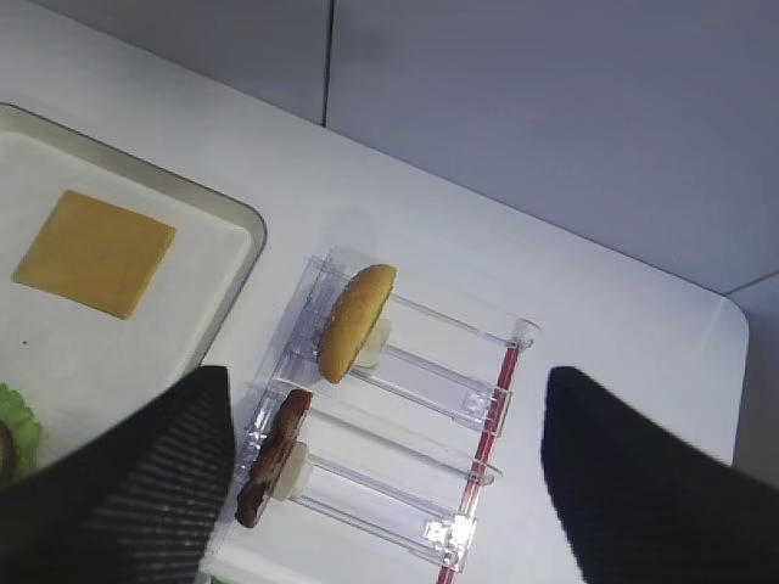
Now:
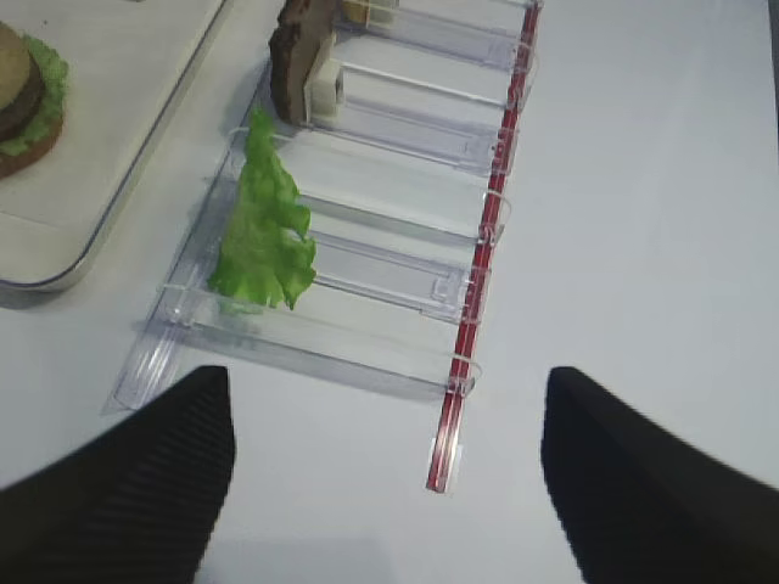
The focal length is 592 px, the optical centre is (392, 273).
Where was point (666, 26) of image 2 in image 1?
[640, 379]
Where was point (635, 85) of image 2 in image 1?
hidden
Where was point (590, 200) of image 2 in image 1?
out of view
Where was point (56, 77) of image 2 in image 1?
[27, 444]
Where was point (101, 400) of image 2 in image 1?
out of view
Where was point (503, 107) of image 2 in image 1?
[467, 476]
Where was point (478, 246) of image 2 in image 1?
out of view
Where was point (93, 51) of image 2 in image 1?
[70, 385]
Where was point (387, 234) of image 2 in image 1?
out of view
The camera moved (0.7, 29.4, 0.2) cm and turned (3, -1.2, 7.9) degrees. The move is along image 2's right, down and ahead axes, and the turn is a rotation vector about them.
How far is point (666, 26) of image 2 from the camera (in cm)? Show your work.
Match in image 1: (640, 379)
Lens distortion: small
Corrected for the turn = (640, 379) rotated by (-3, 1.2, -7.9) degrees = (672, 376)
Parallax in y = 376 − 26 = 350 px
Pixels from centre = 376 − 273 = 103 px
Depth = (focal length × move down − pixels from centre × move ahead) ÷ parallax = (592 × 29.4 − 103 × 0.2) ÷ 350 = (17404.8 − 20.6) ÷ 350 = 17384.2 ÷ 350 = 49.7 cm
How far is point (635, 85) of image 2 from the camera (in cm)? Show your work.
Match in image 1: hidden, so can't triangulate
Depth by eye ≈ 46.8 cm
